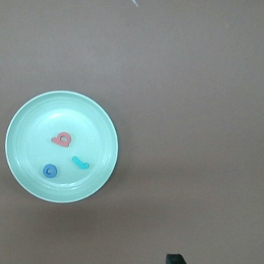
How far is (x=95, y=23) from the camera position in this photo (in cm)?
55.5

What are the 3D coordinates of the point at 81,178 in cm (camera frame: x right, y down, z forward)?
(-9.3, 8.5, 56.4)

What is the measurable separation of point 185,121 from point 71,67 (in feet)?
0.751

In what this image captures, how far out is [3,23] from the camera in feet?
1.752

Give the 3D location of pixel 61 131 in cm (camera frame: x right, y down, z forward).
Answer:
(-12.6, -0.1, 55.5)

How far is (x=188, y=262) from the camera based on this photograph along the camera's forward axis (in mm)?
610

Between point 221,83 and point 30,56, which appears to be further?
point 221,83

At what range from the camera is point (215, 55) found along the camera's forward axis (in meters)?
0.586

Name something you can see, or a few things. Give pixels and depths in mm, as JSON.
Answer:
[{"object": "green plate", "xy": [27, 119], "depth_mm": 539}]

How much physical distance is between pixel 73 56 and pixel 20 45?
3.74 inches

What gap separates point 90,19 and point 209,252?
19.13 inches

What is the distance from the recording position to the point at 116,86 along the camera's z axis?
1.864 feet

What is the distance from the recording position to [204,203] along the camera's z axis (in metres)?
0.606

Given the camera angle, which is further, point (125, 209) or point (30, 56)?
point (125, 209)

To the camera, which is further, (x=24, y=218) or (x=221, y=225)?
(x=221, y=225)

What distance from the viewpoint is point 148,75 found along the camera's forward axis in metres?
0.574

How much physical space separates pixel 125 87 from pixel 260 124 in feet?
0.849

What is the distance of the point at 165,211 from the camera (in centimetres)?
59.7
